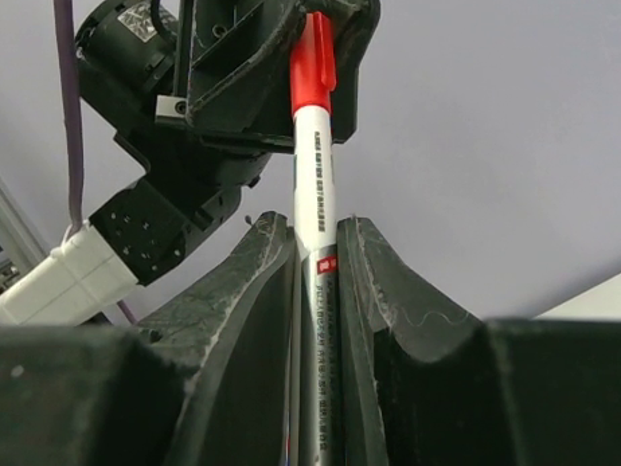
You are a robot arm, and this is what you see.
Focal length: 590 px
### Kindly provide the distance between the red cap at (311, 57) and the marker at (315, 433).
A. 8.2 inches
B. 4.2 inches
B. 4.2 inches

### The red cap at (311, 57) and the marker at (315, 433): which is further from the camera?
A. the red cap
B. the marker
A. the red cap

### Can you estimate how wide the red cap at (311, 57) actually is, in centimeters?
1.3 centimeters

